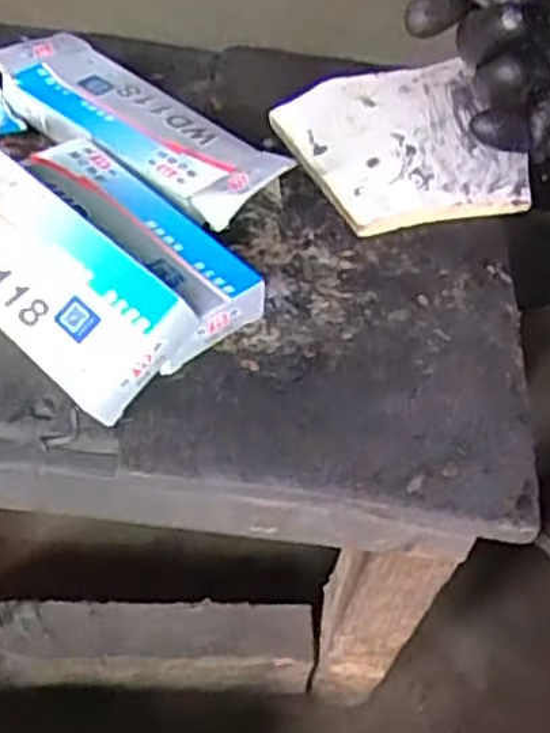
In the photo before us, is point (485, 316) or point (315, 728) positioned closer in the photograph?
point (485, 316)

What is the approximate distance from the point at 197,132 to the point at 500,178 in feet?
0.598

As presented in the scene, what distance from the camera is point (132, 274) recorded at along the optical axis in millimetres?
367

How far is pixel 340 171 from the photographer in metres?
0.509

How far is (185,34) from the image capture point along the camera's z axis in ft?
6.876

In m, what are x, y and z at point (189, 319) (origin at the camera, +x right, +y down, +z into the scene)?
(-0.037, -0.020, 0.366)

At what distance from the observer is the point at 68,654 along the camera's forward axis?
579 mm

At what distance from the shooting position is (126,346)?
0.358 meters

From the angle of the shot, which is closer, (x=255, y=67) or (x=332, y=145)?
(x=332, y=145)

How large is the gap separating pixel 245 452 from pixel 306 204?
0.189 meters

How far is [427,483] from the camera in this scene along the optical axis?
1.231 ft

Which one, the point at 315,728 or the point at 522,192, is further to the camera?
the point at 315,728

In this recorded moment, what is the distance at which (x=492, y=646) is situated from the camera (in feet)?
2.263

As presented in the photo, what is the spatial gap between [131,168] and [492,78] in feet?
0.653

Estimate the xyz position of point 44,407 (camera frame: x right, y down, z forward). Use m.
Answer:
(-0.103, 0.019, 0.380)

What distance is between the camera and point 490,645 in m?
0.690

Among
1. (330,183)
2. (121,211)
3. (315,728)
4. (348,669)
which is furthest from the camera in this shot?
(315,728)

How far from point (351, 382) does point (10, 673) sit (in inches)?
13.89

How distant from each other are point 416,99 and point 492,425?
268mm

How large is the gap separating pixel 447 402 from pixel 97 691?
0.372m

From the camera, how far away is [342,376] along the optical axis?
41.5 cm

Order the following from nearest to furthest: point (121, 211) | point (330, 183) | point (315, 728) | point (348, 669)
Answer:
point (121, 211), point (330, 183), point (348, 669), point (315, 728)

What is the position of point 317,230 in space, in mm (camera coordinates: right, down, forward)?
(24, -77, 488)
